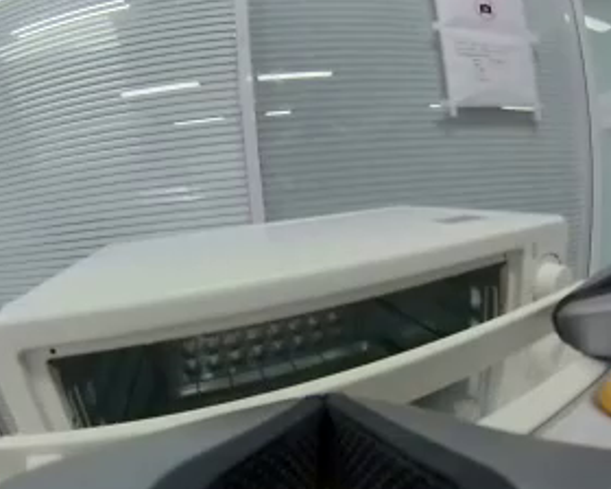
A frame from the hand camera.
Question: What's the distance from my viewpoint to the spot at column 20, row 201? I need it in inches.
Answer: 29.1in.

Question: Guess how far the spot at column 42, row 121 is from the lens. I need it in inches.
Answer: 28.0in.

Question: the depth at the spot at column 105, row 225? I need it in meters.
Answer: 0.773m.

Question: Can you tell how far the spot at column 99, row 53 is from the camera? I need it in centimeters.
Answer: 69.9cm.

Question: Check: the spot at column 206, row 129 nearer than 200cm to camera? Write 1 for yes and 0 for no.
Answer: 1

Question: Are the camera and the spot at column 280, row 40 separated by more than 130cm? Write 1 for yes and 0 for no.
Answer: 0

